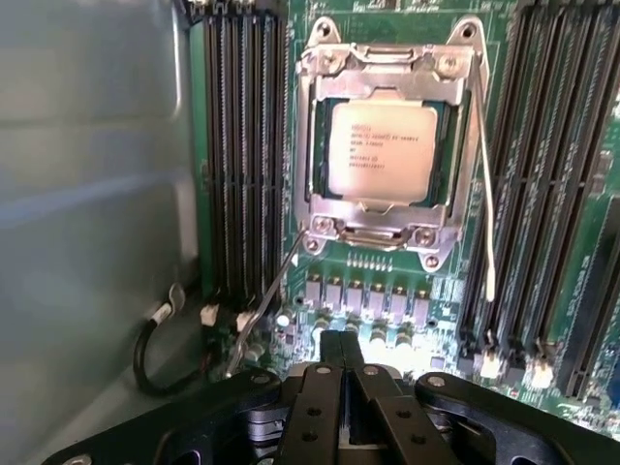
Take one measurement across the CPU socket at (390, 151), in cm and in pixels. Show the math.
Physical size ≈ 8.6 cm
Endpoints: (390, 250), (392, 44)
Size in pixels = √((392 − 390)² + (250 − 44)²) = 206 px
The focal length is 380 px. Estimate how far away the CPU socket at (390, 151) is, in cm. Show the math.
Depth = focal length × physical size ÷ size in pixels = 380 × 8.6 ÷ 206 = 15.9 cm
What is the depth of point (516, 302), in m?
0.169
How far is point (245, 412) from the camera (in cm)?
9.5
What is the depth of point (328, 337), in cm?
14.3
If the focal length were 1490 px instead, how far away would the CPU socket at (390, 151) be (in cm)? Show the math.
Depth = focal length × physical size ÷ size in pixels = 1490 × 8.6 ÷ 206 = 62.2 cm
